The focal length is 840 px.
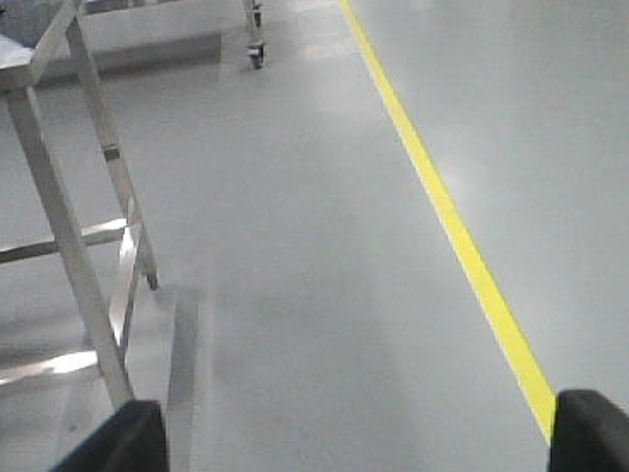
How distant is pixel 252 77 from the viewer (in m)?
3.625

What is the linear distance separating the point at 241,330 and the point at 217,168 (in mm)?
971

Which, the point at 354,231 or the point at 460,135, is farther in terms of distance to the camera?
the point at 460,135

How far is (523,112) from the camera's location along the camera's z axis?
284.8 cm

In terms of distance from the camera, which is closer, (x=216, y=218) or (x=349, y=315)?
(x=349, y=315)

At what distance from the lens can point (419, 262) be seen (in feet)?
6.930

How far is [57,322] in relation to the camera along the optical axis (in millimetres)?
2148

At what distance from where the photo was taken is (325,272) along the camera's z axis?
7.036ft

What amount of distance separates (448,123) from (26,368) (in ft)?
5.378

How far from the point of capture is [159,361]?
1931 millimetres

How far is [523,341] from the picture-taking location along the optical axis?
1771 millimetres

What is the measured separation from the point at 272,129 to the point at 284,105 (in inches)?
9.17

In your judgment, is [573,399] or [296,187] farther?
[296,187]

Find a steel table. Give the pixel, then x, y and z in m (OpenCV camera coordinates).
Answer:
[21, 38], at (-0.522, -0.353, 1.546)

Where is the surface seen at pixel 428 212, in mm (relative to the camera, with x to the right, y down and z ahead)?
(316, -64, 2333)

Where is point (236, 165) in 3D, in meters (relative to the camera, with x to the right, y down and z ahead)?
(-0.259, -0.237, 2.834)

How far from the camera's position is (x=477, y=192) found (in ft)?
7.871

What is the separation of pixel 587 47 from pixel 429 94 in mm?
714
